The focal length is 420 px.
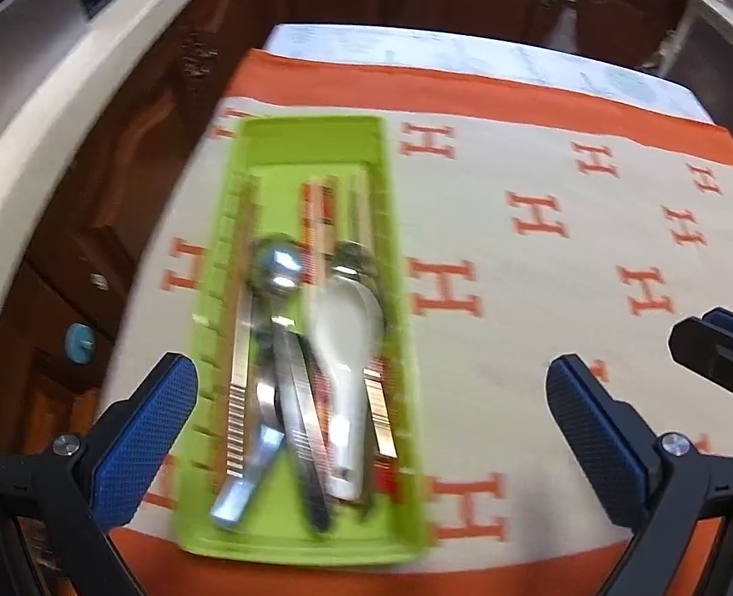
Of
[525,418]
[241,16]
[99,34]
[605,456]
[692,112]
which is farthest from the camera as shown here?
[241,16]

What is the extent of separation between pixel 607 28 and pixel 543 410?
105.9 centimetres

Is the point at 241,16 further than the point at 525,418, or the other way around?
the point at 241,16

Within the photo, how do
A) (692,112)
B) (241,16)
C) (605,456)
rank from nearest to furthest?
(605,456)
(692,112)
(241,16)

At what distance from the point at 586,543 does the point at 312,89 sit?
451 mm

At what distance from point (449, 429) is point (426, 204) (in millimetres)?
171

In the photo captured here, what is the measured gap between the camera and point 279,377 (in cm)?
23.7

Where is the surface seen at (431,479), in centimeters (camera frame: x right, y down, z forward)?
(3.6, 10.6, 22.4)

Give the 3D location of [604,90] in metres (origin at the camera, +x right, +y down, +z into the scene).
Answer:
(0.317, -0.261, 0.435)

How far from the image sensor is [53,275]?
0.275 meters

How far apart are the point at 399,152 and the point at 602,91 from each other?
1.067 feet

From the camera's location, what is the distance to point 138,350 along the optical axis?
0.807 feet

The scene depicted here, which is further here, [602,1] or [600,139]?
[602,1]

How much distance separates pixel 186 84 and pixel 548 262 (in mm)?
513

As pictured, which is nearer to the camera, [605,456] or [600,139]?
[605,456]

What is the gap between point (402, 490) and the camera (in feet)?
0.670

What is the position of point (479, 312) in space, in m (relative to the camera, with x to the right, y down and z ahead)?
(0.076, 0.011, 0.275)

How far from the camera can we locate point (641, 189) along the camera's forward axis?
342mm

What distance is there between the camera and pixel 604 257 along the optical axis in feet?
0.987

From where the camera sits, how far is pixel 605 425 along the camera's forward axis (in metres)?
0.081

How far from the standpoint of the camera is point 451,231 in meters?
0.306

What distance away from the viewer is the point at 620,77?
0.461 metres

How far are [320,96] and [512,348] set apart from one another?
29.6 cm
